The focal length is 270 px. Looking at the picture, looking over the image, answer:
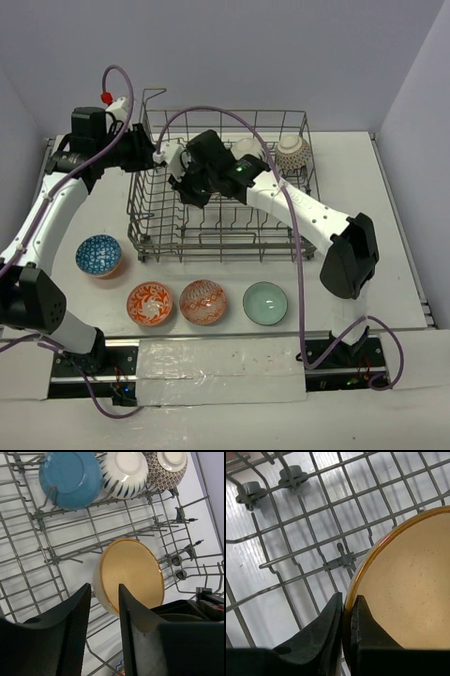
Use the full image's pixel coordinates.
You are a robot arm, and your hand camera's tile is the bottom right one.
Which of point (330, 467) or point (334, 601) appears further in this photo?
point (330, 467)

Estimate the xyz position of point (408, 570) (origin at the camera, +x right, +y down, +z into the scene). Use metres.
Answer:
(0.038, 0.004, 0.144)

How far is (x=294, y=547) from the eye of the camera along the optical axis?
34.1 cm

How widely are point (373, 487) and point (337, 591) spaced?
0.136 meters

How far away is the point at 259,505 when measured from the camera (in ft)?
1.100

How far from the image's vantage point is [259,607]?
34.5cm

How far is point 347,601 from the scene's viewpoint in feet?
0.420

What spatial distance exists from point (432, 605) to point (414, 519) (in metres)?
0.060

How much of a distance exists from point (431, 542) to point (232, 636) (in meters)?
0.290

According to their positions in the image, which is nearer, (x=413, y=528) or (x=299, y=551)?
(x=413, y=528)

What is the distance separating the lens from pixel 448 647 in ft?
0.519

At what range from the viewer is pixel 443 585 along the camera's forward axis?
0.155m

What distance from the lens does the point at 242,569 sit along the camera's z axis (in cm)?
34.3

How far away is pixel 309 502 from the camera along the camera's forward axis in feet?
1.101

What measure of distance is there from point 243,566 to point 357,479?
178 millimetres

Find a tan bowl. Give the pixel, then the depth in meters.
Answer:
[449,589], 0.156 meters

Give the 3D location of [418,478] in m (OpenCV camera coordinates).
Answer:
(0.102, -0.109, 0.337)

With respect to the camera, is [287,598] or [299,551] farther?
[287,598]
